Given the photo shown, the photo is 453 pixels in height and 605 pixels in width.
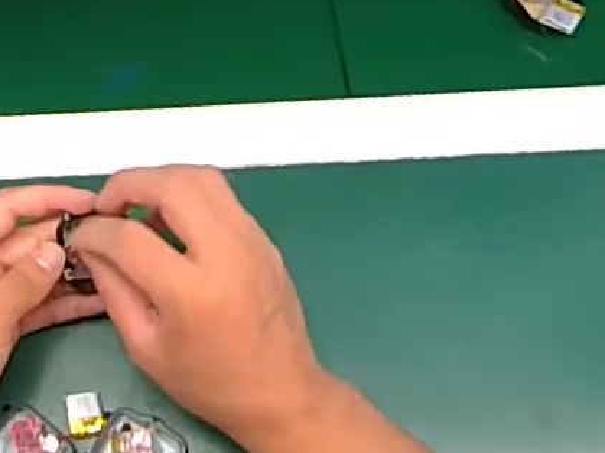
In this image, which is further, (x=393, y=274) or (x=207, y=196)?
(x=393, y=274)

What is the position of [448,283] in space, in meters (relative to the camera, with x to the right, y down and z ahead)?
(0.075, 0.030, 0.511)

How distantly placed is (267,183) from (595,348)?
191 mm

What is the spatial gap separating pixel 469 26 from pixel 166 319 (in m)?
0.302

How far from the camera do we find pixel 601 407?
19.53 inches

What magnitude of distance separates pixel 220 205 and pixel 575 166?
23.4cm

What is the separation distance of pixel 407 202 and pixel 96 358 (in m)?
0.195

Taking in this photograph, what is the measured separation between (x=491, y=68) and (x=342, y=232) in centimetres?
14.2

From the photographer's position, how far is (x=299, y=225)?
513 mm

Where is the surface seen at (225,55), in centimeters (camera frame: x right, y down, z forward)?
(-5.0, -10.9, 56.1)

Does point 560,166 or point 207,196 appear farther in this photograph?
point 560,166

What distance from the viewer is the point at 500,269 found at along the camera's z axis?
0.513m

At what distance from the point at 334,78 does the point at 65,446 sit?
10.46 inches

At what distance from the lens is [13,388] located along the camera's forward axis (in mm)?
440

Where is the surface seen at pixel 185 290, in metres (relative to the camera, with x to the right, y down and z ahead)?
(-0.050, 0.027, 0.371)

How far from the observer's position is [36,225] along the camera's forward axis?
42.6 cm

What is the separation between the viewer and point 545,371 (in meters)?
0.499

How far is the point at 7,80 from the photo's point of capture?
53.9cm

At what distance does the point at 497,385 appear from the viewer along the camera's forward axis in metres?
0.493

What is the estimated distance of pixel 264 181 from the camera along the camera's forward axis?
0.513 meters
